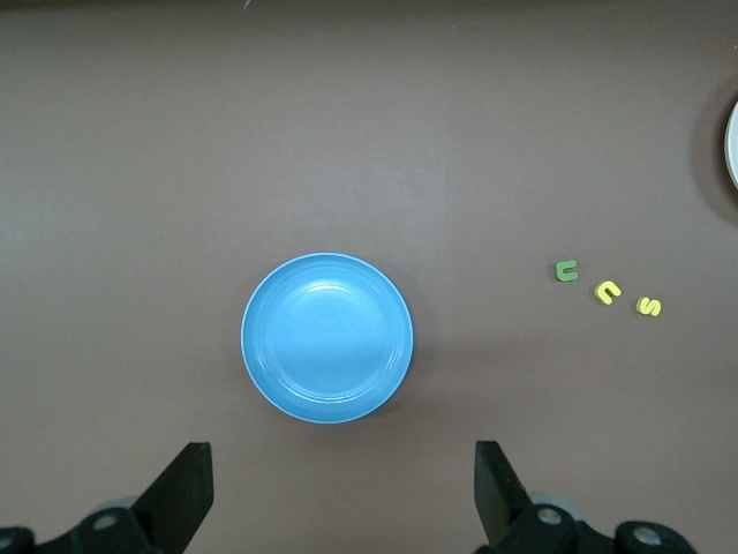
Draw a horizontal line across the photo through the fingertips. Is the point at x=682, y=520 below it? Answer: yes
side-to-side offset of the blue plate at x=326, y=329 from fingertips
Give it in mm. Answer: 44 mm to the left
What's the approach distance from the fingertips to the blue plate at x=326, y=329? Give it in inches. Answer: roughly 14.3 in
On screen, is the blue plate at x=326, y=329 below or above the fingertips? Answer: above
